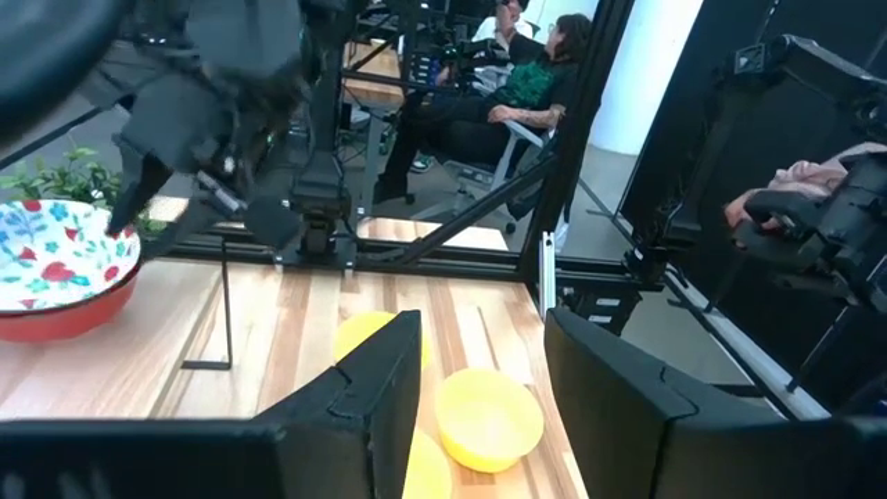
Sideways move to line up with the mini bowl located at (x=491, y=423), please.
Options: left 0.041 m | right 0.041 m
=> right 0.041 m
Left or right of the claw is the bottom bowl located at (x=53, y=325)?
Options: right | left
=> left
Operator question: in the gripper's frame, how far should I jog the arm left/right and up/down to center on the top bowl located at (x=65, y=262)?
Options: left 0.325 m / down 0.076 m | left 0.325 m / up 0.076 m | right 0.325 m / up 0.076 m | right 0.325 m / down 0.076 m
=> left 0.325 m / down 0.076 m
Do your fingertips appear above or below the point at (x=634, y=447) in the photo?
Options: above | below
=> above
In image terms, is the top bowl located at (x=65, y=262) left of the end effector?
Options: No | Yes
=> Yes
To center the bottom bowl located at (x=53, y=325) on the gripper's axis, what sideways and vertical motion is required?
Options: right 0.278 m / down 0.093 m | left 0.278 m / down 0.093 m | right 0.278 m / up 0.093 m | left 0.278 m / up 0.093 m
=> left 0.278 m / down 0.093 m
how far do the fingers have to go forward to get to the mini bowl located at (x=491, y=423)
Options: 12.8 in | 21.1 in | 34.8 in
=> 12.8 in
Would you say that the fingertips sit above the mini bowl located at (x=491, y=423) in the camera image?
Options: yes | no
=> yes
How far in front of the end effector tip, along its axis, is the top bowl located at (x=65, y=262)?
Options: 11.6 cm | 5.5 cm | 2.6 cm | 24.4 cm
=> 24.4 cm
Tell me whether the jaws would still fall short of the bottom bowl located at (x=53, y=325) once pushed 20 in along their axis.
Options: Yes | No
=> No
